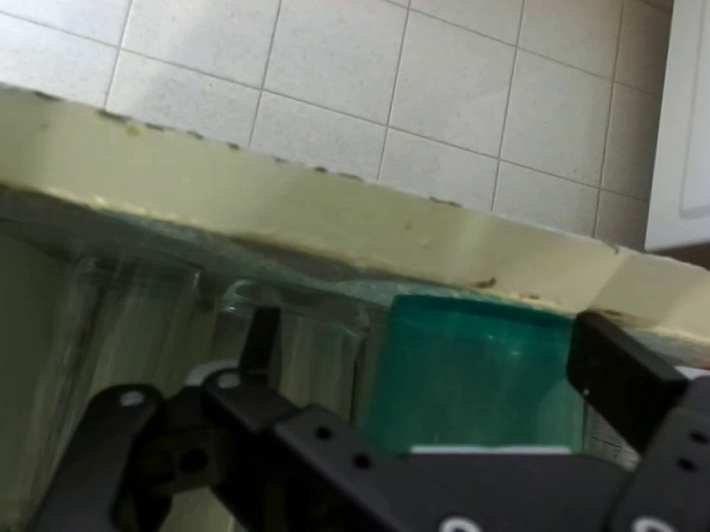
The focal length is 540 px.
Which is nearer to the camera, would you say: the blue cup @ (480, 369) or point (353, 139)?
the blue cup @ (480, 369)

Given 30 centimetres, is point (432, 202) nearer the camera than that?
yes

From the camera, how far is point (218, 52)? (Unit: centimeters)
~43 centimetres

